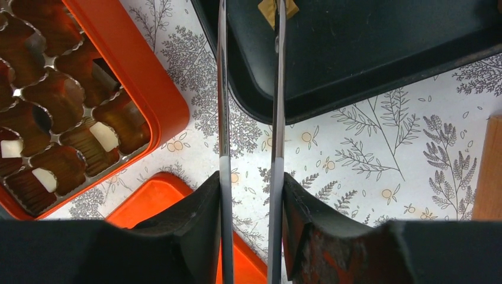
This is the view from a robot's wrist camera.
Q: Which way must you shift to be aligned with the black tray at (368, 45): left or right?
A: right
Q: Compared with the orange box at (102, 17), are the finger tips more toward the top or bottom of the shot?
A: bottom
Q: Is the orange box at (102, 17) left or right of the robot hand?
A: left
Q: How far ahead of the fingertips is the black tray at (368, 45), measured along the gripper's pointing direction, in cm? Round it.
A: 9
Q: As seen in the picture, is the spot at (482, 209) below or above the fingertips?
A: below
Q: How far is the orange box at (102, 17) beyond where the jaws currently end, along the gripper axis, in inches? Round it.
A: 4
